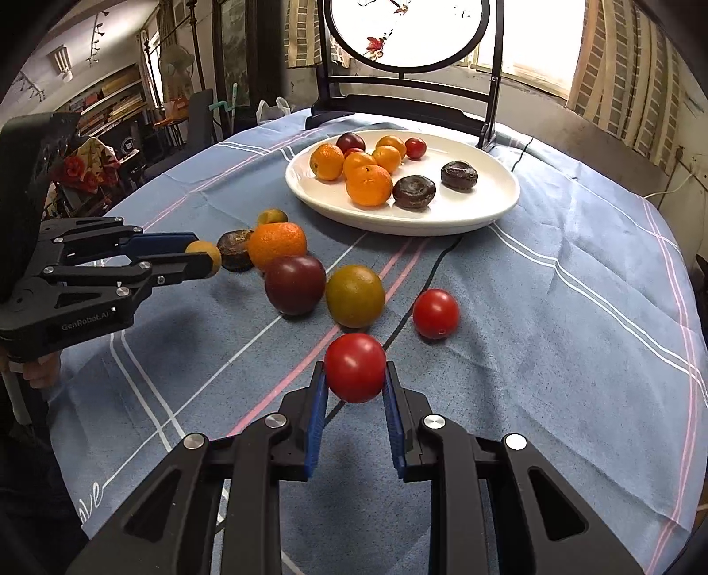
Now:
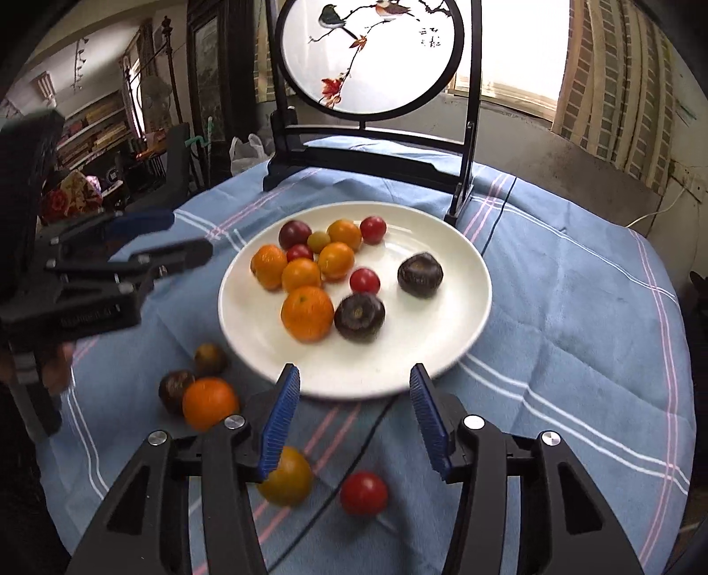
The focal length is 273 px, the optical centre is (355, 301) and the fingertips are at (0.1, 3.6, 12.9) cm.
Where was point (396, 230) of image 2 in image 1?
[434, 151]
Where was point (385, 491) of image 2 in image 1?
[455, 309]
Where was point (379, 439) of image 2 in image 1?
[442, 273]
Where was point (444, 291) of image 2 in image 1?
[480, 188]
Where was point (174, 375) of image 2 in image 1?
[234, 232]
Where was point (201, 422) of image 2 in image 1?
[271, 252]
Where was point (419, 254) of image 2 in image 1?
[457, 161]
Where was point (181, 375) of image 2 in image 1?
[243, 232]
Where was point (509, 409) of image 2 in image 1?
[545, 272]
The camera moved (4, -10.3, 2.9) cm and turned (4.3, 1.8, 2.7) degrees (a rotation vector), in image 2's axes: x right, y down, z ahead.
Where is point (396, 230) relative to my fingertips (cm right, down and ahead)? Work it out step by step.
Match in image 1: (434, 151)
Lens distortion: too large to triangulate
Estimated depth ≈ 31.9 cm
Right of the camera ≈ 4.9 cm
Down from the camera ≈ -8.6 cm
Offset = (right, down, depth) - fingertips = (4.9, -8.6, 31.9) - (0.1, 3.6, 12.9) = (4.8, -12.2, 19.0) cm
Is that point where the fingertips would close? no
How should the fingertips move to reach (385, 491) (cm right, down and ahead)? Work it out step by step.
Match in image 1: (455, 309)
Lens distortion: too large to triangulate
Estimated depth ≈ 13.4 cm
Right of the camera ≈ 1.8 cm
Down from the camera ≈ 11.4 cm
Offset = (right, down, depth) - fingertips = (1.8, 11.4, 13.4) - (0.1, 3.6, 12.9) = (1.7, 7.8, 0.5) cm
Is that point where the fingertips would close? no
